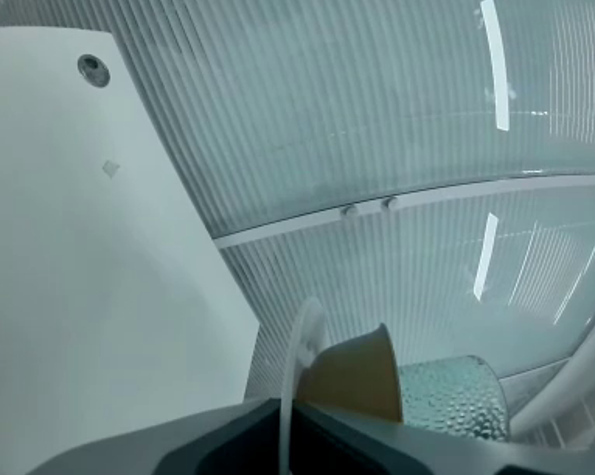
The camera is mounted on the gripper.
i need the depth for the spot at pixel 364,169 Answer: Relative to the camera, the spot at pixel 364,169 sits at a depth of 0.522 m.
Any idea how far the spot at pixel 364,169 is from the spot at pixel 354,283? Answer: Measured point to point, the spot at pixel 364,169 and the spot at pixel 354,283 are 0.322 m apart.
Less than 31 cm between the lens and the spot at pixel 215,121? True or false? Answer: False
